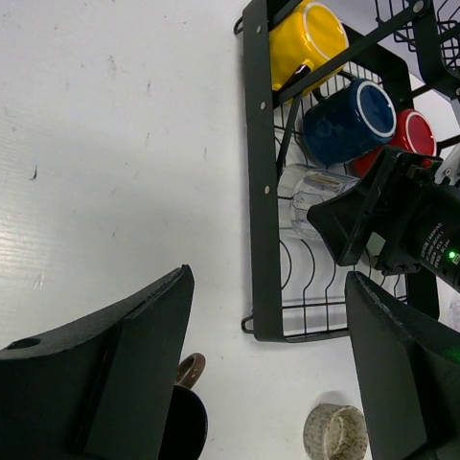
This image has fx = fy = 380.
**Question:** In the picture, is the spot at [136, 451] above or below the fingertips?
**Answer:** In the picture, the spot at [136, 451] is below the fingertips.

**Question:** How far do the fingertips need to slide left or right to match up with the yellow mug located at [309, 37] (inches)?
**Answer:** 1.1 in to the right or so.

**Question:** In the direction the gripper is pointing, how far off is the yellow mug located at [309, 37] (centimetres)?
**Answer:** Around 32.0 cm forward.

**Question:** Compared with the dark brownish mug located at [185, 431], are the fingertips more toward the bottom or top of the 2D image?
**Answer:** The fingertips are closer to the top edge than the dark brownish mug located at [185, 431].

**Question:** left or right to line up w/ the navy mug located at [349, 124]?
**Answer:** My answer: right.

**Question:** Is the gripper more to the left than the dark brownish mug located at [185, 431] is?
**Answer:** no

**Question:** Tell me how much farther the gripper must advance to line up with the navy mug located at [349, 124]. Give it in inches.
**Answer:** 11.5 in.

